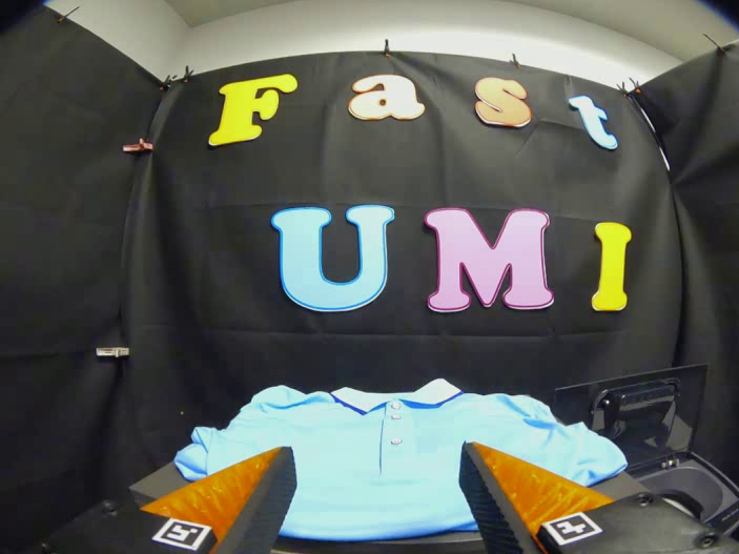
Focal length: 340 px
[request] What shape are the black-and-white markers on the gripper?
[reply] Square
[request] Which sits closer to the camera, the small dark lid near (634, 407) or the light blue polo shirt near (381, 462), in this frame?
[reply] light blue polo shirt
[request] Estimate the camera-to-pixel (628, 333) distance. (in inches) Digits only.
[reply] 35.7
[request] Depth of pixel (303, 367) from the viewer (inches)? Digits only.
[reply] 35.5
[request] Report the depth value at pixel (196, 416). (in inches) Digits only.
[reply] 34.8
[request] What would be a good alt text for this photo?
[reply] A robot gripper reaches toward a light blue polo shirt in front of a black curtain decorated with colourful letters.
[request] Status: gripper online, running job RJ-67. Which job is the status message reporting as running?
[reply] RJ-67
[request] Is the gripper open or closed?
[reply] Open
